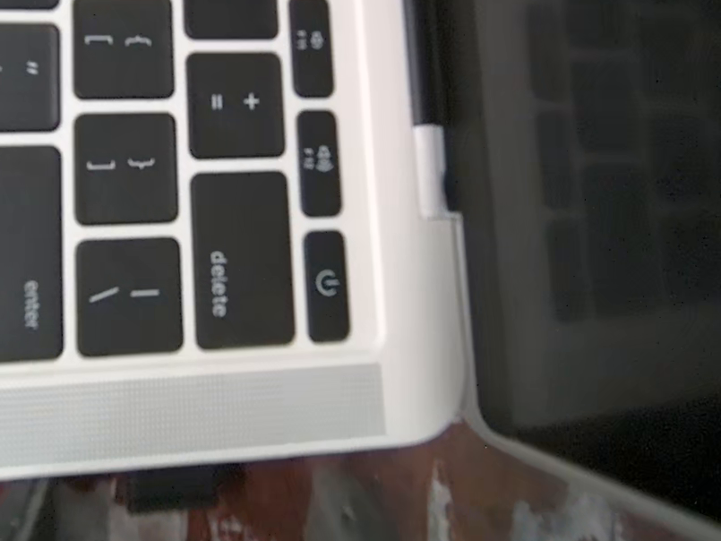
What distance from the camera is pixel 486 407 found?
0.117 meters

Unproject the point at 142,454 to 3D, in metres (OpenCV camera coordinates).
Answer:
(-0.033, 0.026, 0.092)

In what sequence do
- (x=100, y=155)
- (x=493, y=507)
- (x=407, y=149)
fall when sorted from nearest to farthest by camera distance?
(x=100, y=155) < (x=407, y=149) < (x=493, y=507)

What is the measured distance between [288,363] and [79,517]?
4.2 cm

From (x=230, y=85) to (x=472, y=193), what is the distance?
46 millimetres

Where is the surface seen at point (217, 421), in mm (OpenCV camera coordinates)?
(-23, 22, 96)

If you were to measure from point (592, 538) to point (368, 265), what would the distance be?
0.223ft

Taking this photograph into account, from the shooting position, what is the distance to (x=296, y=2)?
0.097 metres

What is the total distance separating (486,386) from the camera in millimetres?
116

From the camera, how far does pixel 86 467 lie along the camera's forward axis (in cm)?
8.9

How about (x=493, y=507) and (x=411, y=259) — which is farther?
(x=493, y=507)

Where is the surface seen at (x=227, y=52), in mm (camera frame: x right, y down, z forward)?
(-21, -33, 92)

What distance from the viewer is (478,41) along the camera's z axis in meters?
0.112

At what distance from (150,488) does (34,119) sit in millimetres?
60

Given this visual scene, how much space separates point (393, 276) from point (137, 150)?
4.6 centimetres

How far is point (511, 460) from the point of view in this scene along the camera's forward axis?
0.130m

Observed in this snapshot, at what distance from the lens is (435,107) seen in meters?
0.108

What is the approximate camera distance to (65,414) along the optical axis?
0.286 feet

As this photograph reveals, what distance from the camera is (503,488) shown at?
0.130 meters

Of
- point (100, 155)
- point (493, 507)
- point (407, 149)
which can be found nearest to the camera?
point (100, 155)

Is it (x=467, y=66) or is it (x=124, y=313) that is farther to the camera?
(x=467, y=66)

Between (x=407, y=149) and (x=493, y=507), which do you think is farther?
(x=493, y=507)
